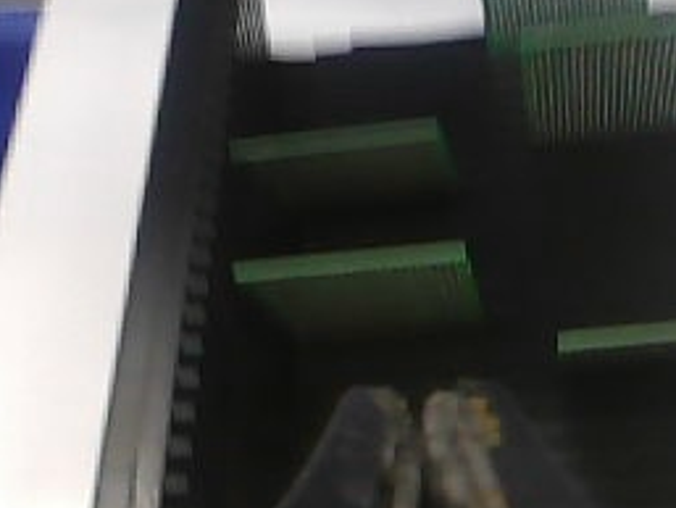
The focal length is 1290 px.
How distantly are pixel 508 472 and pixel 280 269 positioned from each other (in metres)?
0.229

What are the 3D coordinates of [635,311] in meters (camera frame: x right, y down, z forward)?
(0.090, 0.018, 0.386)

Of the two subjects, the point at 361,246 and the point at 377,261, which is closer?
the point at 377,261

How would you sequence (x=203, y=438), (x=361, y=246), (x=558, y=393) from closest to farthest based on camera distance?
1. (x=203, y=438)
2. (x=558, y=393)
3. (x=361, y=246)

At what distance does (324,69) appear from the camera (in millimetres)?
464

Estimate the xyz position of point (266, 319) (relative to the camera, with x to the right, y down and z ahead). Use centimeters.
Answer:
(-2.0, 1.8, 36.6)

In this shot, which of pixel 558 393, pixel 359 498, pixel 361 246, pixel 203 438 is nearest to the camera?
pixel 359 498

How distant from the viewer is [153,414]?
300 mm

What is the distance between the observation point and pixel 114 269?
1.456 feet

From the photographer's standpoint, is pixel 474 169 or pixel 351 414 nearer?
pixel 351 414

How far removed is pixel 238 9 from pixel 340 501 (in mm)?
306

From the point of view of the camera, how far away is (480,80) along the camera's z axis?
1.479 feet

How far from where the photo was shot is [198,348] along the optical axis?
0.312 m

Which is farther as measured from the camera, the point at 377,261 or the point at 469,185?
the point at 469,185

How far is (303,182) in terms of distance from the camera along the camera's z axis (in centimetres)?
39.2

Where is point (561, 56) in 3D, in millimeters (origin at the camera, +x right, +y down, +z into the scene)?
(66, -58, 376)

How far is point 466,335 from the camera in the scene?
0.387 m

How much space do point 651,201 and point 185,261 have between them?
164 mm

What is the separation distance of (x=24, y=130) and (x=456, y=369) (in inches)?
7.99

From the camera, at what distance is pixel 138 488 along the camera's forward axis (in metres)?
0.289

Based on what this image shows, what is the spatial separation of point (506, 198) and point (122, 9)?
7.87 inches

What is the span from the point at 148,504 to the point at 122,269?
6.58 inches

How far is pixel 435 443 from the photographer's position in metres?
0.113
